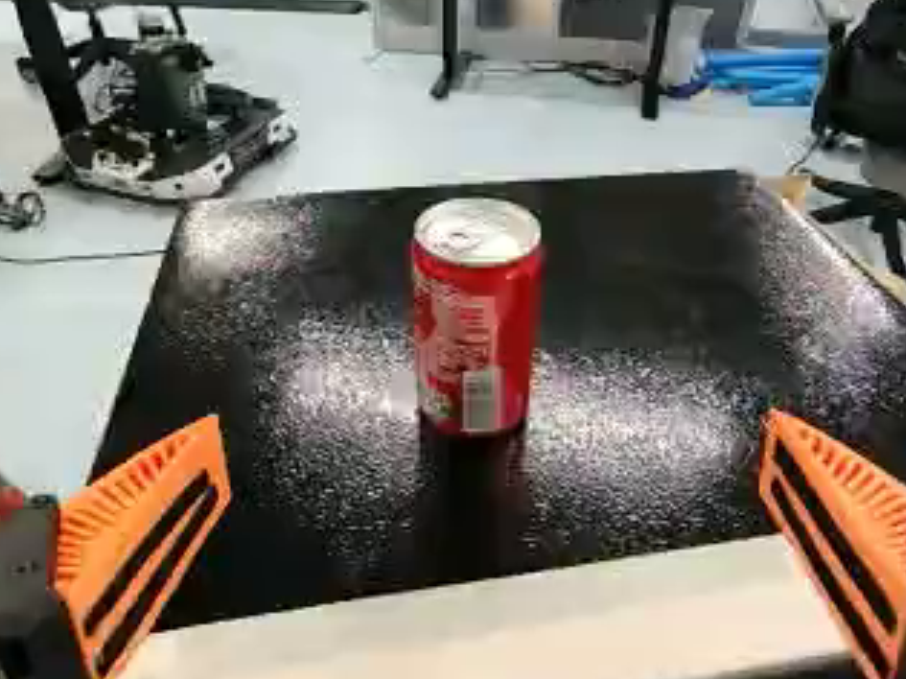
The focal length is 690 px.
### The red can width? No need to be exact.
2 inches

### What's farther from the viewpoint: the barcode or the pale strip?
the barcode

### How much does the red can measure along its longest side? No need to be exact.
Around 4 inches, longest side.

